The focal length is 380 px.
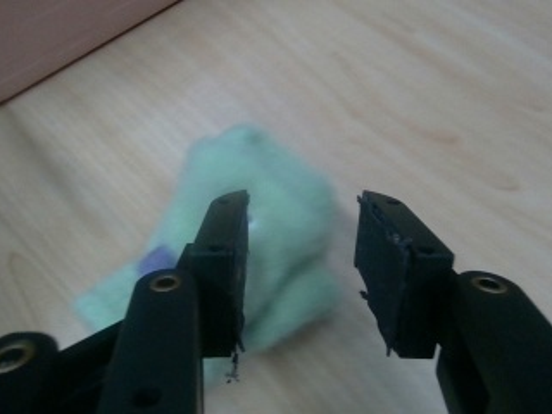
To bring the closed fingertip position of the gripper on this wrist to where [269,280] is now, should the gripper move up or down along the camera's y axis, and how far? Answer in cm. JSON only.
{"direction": "down", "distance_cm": 2.0}

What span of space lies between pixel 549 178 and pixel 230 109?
0.625 ft

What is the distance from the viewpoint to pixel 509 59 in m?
0.260

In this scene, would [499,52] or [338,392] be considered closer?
[338,392]

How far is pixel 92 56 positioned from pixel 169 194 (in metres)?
0.119

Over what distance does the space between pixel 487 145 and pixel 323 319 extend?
14.6 centimetres

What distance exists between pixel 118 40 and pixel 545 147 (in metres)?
0.280

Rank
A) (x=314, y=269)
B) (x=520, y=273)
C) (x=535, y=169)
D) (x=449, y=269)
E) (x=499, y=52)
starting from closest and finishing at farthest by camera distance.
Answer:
(x=449, y=269) < (x=314, y=269) < (x=520, y=273) < (x=535, y=169) < (x=499, y=52)

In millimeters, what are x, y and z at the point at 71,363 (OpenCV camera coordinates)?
(-34, 26, 61)

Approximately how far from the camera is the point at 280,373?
166 mm

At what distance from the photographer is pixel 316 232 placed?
0.488 feet

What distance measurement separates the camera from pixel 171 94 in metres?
0.231

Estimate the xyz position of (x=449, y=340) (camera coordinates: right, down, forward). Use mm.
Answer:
(33, 25, 71)

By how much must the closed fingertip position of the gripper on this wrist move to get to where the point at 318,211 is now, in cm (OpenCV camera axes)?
(1.1, -0.5, 3.8)

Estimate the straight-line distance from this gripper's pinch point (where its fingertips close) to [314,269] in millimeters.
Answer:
49

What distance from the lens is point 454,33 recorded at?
268 millimetres

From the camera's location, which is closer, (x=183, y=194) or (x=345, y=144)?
(x=183, y=194)

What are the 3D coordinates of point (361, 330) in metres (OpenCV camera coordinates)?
(0.040, 0.058, 0.176)

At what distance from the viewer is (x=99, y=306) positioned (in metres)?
0.169

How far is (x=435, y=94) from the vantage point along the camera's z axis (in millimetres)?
242

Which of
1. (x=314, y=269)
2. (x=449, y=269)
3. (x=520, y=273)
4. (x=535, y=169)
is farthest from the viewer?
(x=535, y=169)

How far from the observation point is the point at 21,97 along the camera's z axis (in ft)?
0.736

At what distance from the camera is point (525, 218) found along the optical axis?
0.206 metres

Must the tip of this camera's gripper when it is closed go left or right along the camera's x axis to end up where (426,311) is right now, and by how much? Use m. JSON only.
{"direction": "right", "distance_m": 0.025}

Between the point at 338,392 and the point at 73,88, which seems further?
the point at 73,88

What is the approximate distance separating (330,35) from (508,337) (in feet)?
0.806

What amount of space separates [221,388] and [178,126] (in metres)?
0.144
